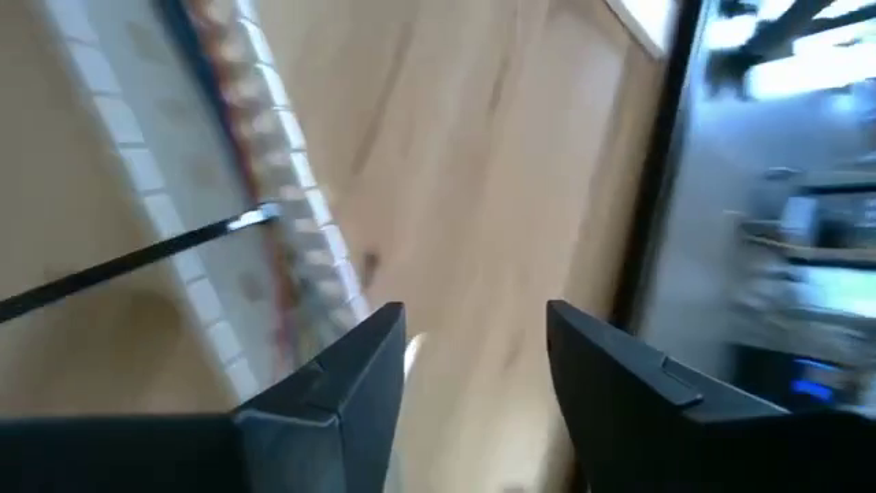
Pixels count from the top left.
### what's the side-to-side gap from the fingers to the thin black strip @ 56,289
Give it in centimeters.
14.0cm left

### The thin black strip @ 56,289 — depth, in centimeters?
14.9cm

